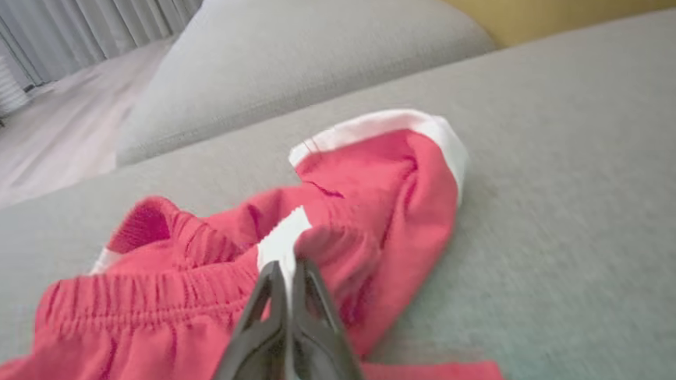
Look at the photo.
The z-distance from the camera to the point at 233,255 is 0.16 metres.
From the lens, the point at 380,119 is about 0.20 metres away.
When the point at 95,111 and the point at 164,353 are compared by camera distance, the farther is the point at 95,111.
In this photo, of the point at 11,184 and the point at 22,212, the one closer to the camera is the point at 22,212.
